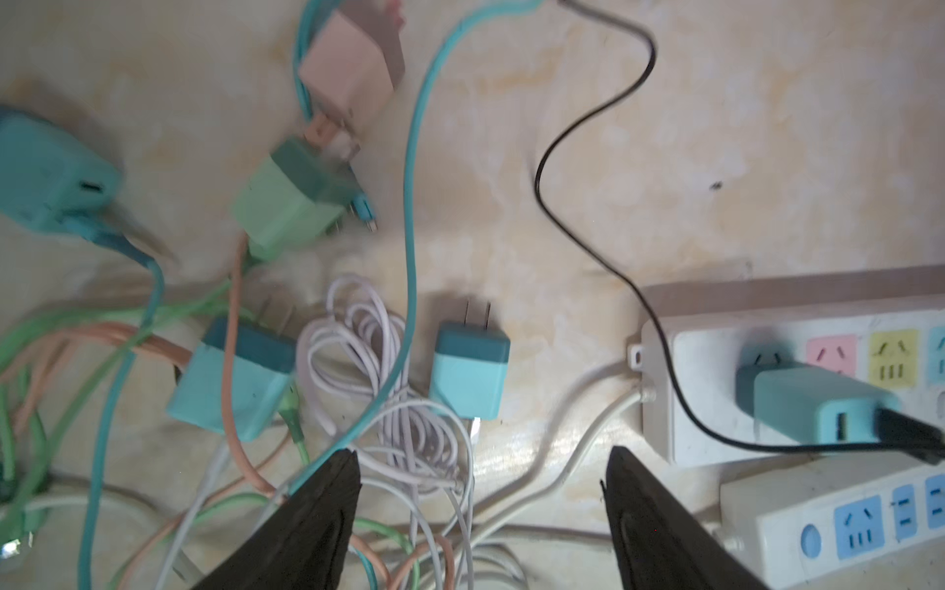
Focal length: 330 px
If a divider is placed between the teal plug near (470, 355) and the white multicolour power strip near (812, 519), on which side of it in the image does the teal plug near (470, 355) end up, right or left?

left

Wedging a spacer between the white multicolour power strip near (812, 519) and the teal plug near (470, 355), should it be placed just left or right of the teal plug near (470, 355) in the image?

right

